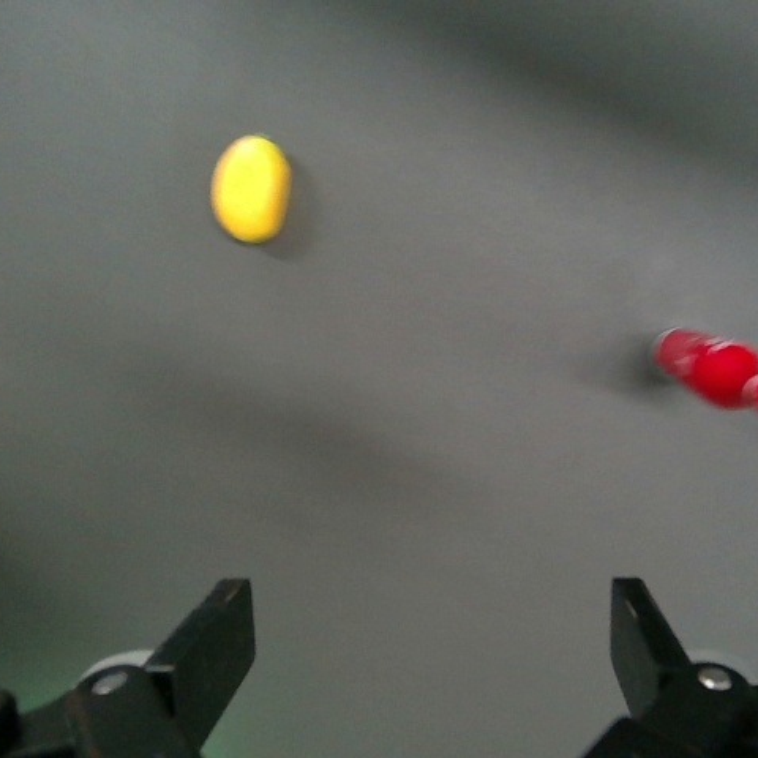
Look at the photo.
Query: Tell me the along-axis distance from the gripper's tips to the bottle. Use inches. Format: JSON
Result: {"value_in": 10.7}
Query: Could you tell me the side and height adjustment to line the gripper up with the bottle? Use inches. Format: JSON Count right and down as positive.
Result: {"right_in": 7.5, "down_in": -1.0}
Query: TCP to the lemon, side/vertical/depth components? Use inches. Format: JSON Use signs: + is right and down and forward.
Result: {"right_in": -6.4, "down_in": -6.3, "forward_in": 13.6}
